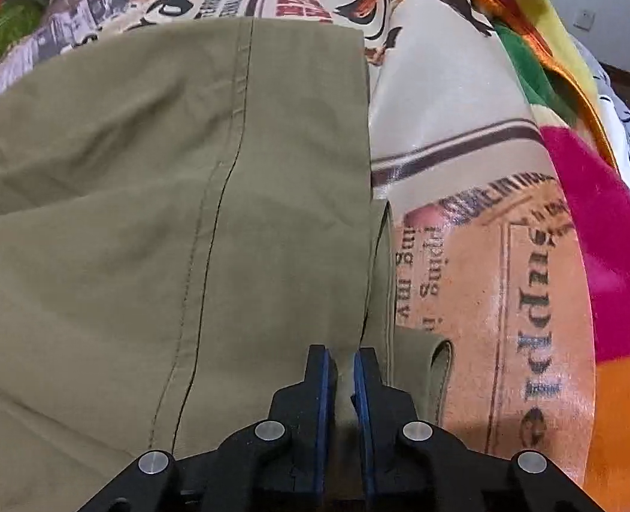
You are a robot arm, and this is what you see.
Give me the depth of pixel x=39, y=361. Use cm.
10.9
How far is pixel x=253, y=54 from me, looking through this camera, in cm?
18.0
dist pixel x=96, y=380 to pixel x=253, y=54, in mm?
174
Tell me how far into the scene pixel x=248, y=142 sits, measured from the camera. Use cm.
15.5
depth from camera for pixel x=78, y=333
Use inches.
4.6
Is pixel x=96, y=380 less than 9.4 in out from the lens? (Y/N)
Y
